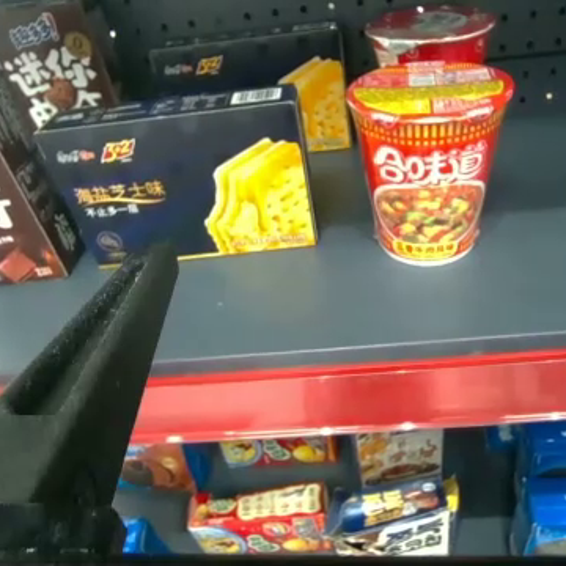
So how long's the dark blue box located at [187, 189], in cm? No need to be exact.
~16 cm
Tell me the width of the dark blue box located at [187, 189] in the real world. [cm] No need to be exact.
~10 cm
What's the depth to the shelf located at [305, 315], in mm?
~301 mm
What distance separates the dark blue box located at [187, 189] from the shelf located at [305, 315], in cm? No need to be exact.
~11 cm
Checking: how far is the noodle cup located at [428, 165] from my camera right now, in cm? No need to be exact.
~28 cm
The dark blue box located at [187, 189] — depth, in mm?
~320 mm
